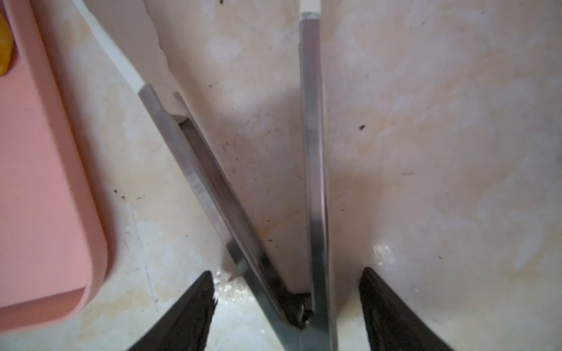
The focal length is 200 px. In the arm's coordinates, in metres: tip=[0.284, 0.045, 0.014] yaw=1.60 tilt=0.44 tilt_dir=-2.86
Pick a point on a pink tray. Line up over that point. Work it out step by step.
Pink tray: pixel (53, 249)
Spot straight below the gripper: (284, 276)
Gap right in the image ≈ -0.132 m
Gap up in the image ≈ 0.009 m
Image right, in the arm's axes = (cos(yaw), sin(yaw)) = (cos(1.60), sin(1.60)) = (-0.029, 1.000)
Image up, in the arm's axes = (-sin(yaw), cos(yaw)) = (-1.000, -0.029)
Move = gap right × image right + gap up × image up = -0.132 × (-0.029, 1.000) + 0.009 × (-1.000, -0.029) = (-0.005, -0.132) m
New position = tip + move = (0.284, 0.045) + (-0.005, -0.132) = (0.279, -0.087) m
Distance to move = √((-0.005)² + (-0.132)²) = 0.132 m
Lined up before moving (within 0.02 m)? 0.132 ≥ 0.02, so no
